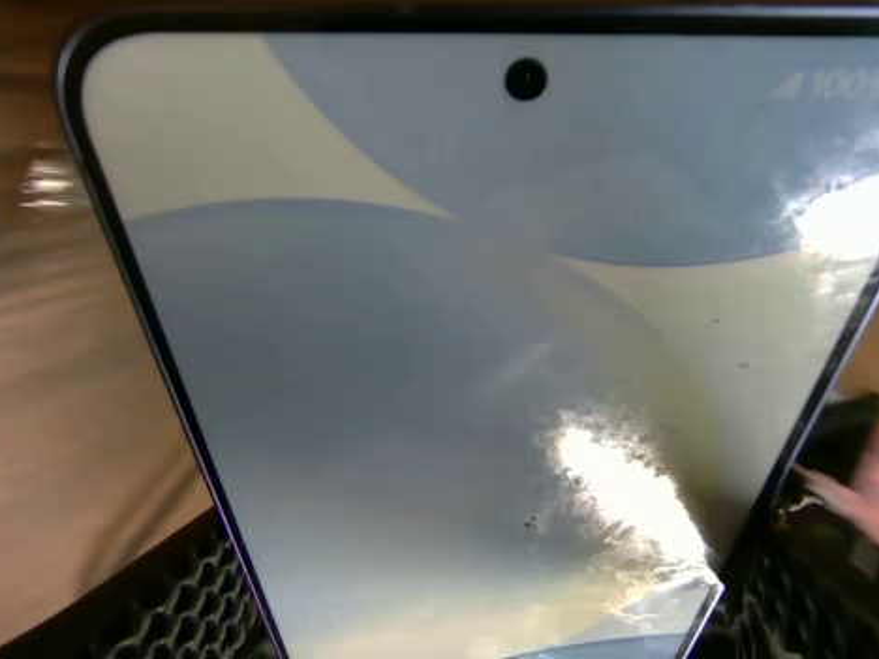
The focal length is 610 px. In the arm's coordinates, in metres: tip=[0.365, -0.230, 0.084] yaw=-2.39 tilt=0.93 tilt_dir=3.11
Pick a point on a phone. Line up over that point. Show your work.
Phone: at (508, 233)
Going straight down, the gripper lands at: (460, 538)
Offset right in the picture: about 0.015 m
Offset up in the picture: about 0.054 m
Picture right, in the arm's axes = (cos(yaw), sin(yaw)) = (cos(-2.39), sin(-2.39)) = (-0.731, -0.683)
Picture up, in the arm's axes = (-sin(yaw), cos(yaw)) = (0.683, -0.731)
Move = offset right * picture right + offset up * picture up = 0.015 * (-0.731, -0.683) + 0.054 * (0.683, -0.731) = (0.026, -0.050) m
Goal = tip + move = (0.365, -0.230) + (0.026, -0.050) = (0.391, -0.280) m
Distance to move = sqrt(0.026^2 + (-0.050)^2) = 0.056 m
Already lined up (within 0.02 m)? 0.056 >= 0.02, so no
